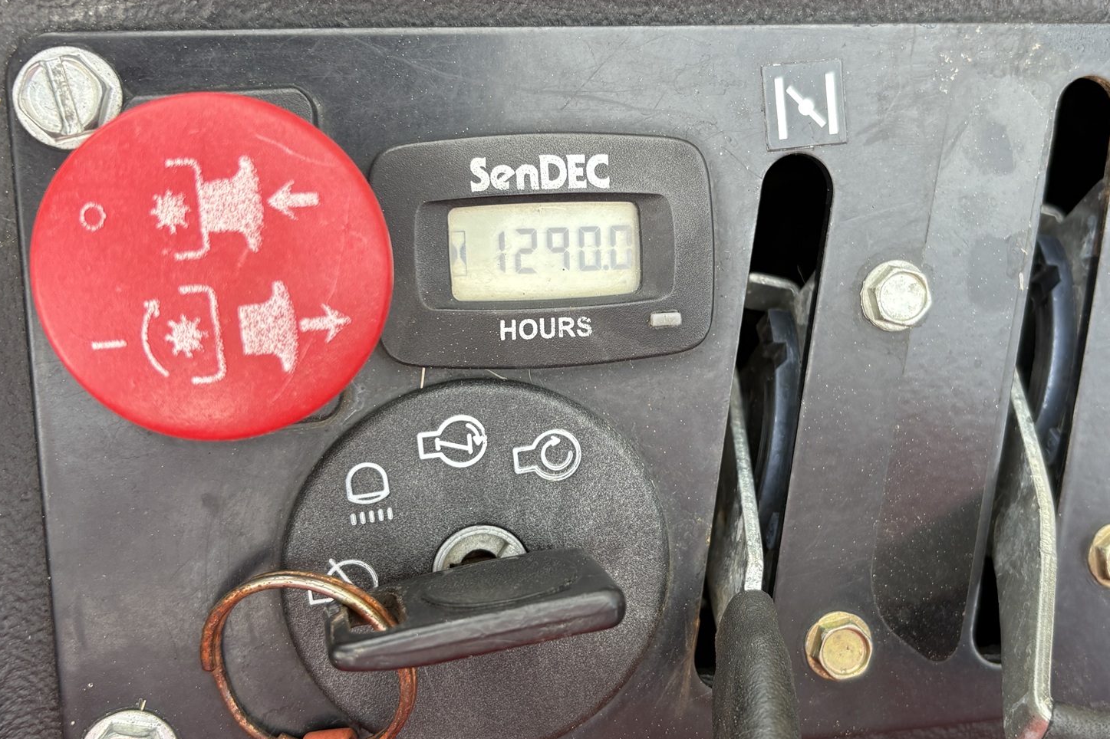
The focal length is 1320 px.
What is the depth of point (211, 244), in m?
0.154
